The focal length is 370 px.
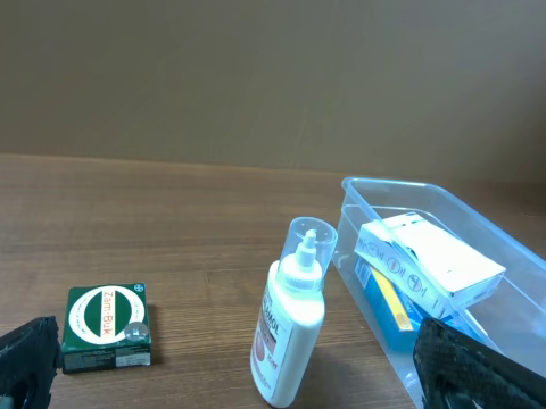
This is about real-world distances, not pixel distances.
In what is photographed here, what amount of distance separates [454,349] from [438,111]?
659mm

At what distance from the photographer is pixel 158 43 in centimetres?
49.3

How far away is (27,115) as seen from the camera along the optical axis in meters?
0.50

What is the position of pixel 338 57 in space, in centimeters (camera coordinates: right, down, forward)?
(9.7, -22.2, 56.6)

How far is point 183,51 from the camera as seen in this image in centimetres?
50.6

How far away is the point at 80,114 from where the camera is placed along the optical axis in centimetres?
51.5

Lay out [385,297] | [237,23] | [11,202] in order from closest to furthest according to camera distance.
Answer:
1. [385,297]
2. [11,202]
3. [237,23]

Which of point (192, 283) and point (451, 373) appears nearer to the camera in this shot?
point (451, 373)

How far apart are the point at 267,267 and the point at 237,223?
0.09m

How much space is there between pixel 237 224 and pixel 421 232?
214 millimetres

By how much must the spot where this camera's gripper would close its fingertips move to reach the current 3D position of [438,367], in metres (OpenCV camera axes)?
(0.048, 0.004, -0.006)

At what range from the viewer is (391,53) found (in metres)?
0.58

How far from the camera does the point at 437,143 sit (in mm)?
701

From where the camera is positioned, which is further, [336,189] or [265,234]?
[336,189]

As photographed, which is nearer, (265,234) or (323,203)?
(265,234)

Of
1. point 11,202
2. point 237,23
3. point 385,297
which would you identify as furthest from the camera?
point 237,23

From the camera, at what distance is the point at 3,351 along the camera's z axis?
0.227 ft

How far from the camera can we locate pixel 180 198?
0.50 m

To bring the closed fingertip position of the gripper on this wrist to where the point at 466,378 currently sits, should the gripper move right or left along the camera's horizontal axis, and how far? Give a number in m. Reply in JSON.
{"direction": "right", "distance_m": 0.049}

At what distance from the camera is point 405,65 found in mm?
600

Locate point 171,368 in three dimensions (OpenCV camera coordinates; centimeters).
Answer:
(-7.8, 12.6, 27.5)

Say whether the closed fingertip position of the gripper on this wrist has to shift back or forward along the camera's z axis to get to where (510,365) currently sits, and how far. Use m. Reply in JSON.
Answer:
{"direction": "back", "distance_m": 0.022}

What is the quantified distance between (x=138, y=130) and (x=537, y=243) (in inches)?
24.86

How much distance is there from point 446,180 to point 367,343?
515mm

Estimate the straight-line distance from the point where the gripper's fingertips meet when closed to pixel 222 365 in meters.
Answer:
0.22

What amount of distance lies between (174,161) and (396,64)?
383mm

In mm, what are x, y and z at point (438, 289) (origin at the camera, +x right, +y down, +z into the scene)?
(136, 70, 316)
